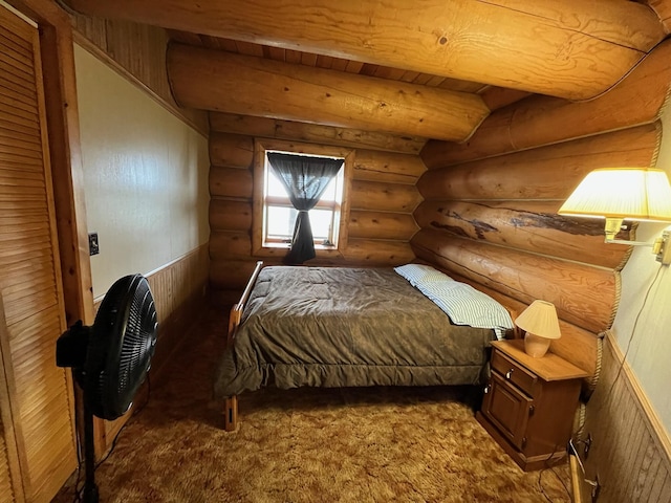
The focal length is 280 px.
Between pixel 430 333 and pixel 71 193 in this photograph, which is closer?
pixel 71 193

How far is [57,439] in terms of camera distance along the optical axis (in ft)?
4.17

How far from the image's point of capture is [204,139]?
305 cm

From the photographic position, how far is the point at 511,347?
181 centimetres

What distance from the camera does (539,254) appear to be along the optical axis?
1.99 metres

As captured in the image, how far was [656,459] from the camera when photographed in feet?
3.19

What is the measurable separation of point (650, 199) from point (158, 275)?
107 inches

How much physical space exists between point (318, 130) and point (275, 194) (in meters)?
0.93

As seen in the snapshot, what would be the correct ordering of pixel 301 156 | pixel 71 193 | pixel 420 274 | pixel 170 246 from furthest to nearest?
pixel 301 156, pixel 420 274, pixel 170 246, pixel 71 193

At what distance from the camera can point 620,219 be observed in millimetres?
1189

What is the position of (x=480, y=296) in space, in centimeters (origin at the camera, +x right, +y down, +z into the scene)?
(110, 34, 215)

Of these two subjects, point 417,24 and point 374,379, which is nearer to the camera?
point 417,24

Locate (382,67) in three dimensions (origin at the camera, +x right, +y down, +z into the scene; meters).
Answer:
(0.38, -1.51, 2.32)

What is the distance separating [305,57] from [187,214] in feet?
5.60

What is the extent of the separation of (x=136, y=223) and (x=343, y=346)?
1.50 meters

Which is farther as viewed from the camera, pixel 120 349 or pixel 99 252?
pixel 99 252

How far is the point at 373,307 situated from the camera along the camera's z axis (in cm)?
200

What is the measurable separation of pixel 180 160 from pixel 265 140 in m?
1.08

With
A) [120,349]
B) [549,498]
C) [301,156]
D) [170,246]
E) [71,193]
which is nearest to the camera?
[120,349]

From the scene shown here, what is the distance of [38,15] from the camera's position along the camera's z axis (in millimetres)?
1045

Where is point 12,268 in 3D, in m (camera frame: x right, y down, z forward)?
(-1.17, 0.06, 1.03)

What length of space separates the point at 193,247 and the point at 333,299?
1.64 meters

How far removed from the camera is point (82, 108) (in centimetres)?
126
